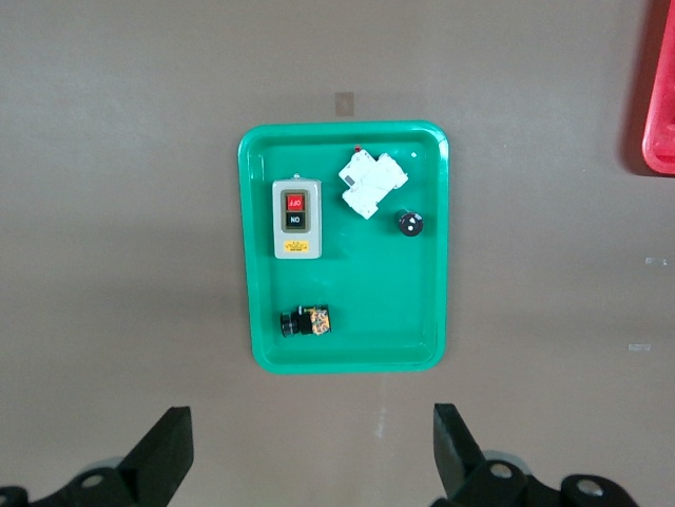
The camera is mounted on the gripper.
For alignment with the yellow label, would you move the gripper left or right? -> left
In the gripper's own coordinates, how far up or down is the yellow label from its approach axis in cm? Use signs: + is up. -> 4.7
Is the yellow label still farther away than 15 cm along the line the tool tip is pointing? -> Yes.
